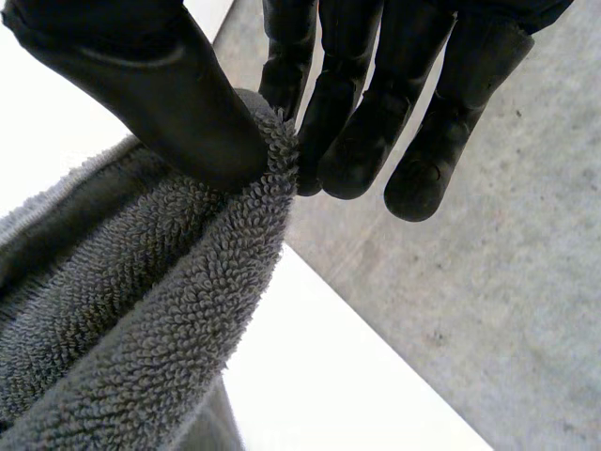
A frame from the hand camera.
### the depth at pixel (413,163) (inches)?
4 in.

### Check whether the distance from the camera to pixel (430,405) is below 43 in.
yes

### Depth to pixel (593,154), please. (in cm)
About 51 cm from the camera.

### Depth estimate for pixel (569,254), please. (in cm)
I'd say 52 cm.

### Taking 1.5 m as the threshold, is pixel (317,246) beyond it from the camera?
no

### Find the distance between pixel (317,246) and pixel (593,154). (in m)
Somewhere around 0.46 m.

